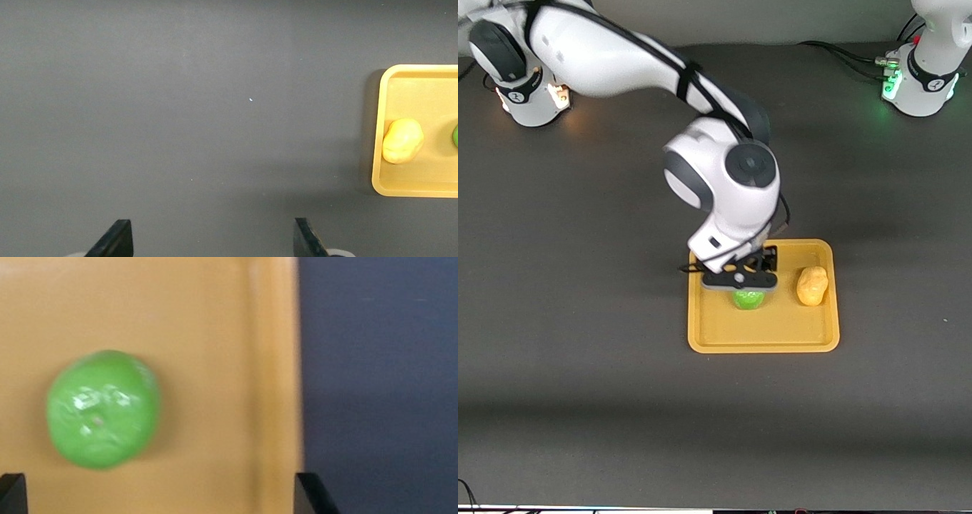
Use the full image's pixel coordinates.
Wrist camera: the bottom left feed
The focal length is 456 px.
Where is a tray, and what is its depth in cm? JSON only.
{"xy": [154, 281], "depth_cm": 33.9}
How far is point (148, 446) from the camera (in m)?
0.343
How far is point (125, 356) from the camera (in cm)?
31.4
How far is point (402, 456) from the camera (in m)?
0.364
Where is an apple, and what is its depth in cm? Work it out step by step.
Pixel: (105, 408)
Edges: (46, 409), (160, 409)
Apparent span = 160 - 46 = 114 px
True span ≈ 7.2 cm
Depth = focal length × true span / apparent span = 456 × 7.2 / 114 = 28.8 cm
